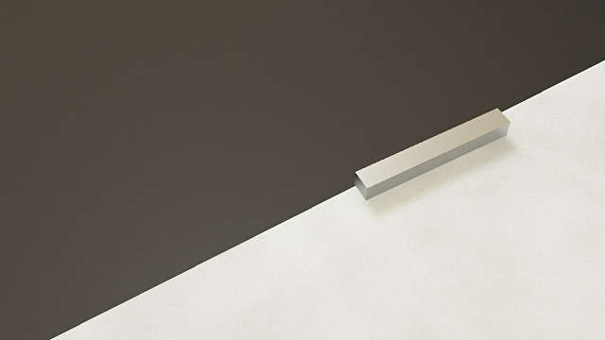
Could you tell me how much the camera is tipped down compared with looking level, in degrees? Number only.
53
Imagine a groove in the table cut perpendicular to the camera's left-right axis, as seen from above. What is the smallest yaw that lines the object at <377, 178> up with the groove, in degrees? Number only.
63
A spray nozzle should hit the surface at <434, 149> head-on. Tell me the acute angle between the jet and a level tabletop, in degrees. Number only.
90
